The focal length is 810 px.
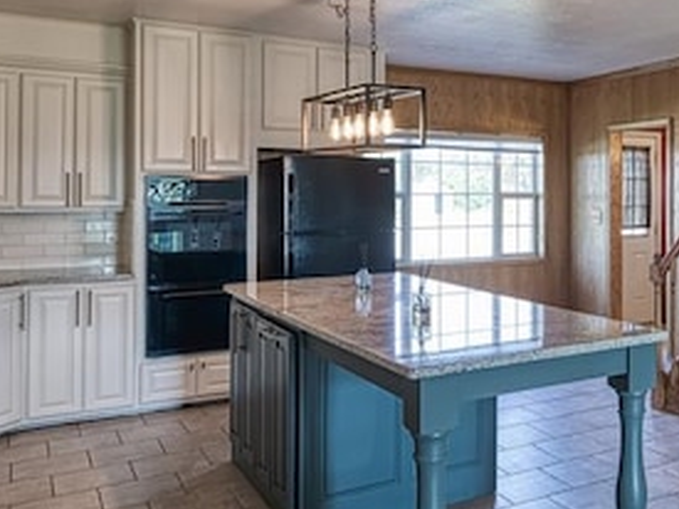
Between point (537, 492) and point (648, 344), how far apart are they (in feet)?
4.36

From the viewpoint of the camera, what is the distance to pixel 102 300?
5.37 metres

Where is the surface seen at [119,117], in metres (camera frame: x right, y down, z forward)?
(-1.40, -0.92, 5.58)

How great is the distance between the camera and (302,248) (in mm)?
5405

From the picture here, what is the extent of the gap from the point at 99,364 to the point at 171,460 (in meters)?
1.08

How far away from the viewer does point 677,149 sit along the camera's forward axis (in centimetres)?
631

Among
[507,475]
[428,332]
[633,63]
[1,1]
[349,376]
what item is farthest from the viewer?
[633,63]

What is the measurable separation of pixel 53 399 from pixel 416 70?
3.70 metres

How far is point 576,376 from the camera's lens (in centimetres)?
268

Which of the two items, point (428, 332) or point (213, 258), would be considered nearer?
point (428, 332)

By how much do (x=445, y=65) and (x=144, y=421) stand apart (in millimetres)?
3588

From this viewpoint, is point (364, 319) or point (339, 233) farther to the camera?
point (339, 233)

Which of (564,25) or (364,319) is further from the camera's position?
(564,25)

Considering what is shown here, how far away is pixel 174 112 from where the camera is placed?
541 cm

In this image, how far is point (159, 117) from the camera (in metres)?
5.38

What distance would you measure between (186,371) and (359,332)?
2.87 m

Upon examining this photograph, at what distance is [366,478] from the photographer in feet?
11.8

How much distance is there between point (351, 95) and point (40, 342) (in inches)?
98.9

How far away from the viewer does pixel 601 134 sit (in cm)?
718

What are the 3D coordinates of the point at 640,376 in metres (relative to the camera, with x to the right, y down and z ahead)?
(1.08, 0.44, 2.79)

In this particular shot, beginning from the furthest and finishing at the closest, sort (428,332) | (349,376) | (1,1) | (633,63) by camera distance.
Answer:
1. (633,63)
2. (1,1)
3. (349,376)
4. (428,332)

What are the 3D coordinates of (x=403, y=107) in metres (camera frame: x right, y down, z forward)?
(0.56, -1.27, 6.87)

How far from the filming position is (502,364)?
100 inches
